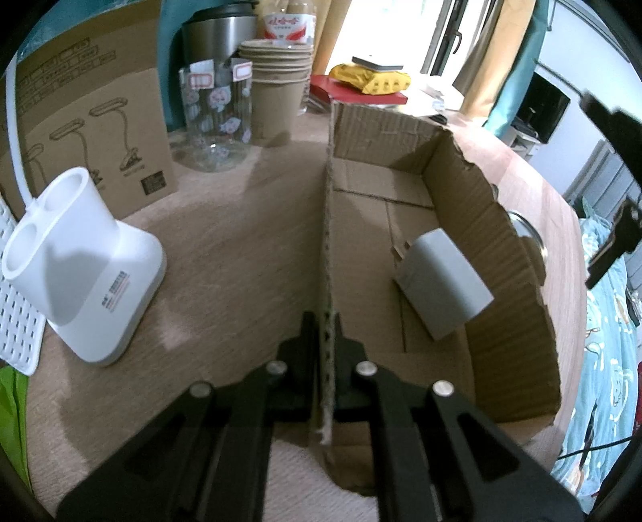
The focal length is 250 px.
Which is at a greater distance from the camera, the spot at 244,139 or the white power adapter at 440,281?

The spot at 244,139.

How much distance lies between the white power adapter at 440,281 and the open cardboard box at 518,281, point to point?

Around 58 mm.

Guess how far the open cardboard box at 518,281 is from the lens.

Around 115 mm.

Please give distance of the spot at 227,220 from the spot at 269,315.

Around 85 mm.

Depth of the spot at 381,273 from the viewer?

Around 170 mm.

